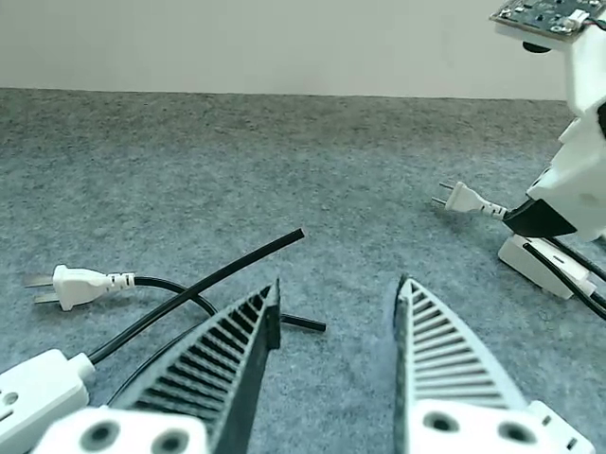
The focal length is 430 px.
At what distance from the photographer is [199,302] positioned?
0.787 ft

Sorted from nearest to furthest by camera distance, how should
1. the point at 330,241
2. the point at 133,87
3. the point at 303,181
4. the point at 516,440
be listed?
the point at 516,440, the point at 330,241, the point at 303,181, the point at 133,87

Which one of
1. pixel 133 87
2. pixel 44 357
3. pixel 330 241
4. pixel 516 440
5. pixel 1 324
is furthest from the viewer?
pixel 133 87

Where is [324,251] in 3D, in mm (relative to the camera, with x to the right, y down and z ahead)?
(14, 15, 285)

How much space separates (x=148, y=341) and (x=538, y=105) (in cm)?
46.5

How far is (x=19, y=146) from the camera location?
0.341 metres

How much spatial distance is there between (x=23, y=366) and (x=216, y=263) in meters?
0.112

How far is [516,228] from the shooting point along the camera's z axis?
26.2cm

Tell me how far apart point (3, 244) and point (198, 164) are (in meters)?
0.142

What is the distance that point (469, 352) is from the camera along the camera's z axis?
0.328 ft

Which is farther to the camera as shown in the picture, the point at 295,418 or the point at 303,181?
the point at 303,181

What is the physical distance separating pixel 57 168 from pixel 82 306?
0.460 ft

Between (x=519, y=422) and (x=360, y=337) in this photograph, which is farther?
(x=360, y=337)

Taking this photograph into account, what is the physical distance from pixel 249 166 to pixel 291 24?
0.155 m

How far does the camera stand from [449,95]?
46.7cm

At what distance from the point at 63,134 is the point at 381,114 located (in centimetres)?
28.9

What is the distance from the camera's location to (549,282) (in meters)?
0.273

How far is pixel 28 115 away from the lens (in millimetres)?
374

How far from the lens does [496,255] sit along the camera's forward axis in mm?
296

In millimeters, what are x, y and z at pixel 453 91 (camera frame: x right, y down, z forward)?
(162, -149, 465)

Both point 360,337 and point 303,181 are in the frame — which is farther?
point 303,181

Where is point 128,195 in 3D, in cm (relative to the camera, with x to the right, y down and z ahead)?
(-12.6, -2.4, 30.9)

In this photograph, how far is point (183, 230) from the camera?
0.288 metres
